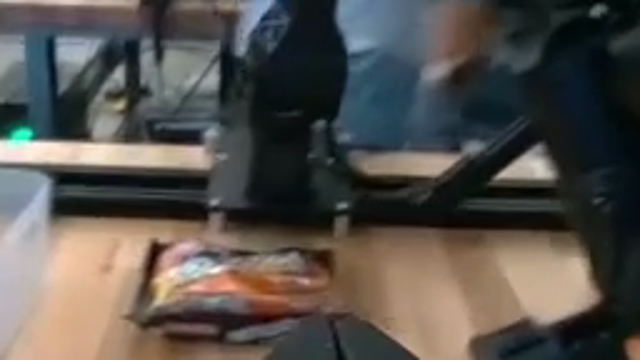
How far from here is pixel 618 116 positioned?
332 millimetres

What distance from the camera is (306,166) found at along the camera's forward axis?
0.703 meters

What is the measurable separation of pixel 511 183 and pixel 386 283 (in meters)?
0.211

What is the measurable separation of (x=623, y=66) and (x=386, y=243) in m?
0.387

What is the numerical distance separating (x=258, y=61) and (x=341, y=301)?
20.0cm

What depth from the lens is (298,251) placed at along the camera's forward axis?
62.7 cm

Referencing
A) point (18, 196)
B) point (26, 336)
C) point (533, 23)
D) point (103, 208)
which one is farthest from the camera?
point (103, 208)

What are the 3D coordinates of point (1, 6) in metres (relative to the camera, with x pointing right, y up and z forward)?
(-0.661, 0.360, 1.652)

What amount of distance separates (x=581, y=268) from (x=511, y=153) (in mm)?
113

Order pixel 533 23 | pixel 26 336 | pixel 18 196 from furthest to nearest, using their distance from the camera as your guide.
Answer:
1. pixel 18 196
2. pixel 26 336
3. pixel 533 23

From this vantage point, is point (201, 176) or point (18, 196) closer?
point (18, 196)

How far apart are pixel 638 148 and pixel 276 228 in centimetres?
40.2

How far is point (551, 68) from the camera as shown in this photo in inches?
13.34

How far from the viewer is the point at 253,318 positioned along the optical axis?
1.720ft

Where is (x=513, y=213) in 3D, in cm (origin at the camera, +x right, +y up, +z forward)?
(16.9, -3.0, 72.4)

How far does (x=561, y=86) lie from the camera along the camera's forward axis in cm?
33.8

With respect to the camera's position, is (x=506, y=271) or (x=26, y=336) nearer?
(x=26, y=336)

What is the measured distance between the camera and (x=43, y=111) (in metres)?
1.760

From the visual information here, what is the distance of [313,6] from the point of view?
2.041 ft

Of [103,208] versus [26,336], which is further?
[103,208]

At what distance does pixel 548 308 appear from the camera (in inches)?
23.76

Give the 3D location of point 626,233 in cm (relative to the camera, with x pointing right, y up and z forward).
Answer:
(12.3, -2.2, 33.4)

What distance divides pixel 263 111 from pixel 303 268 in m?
0.153
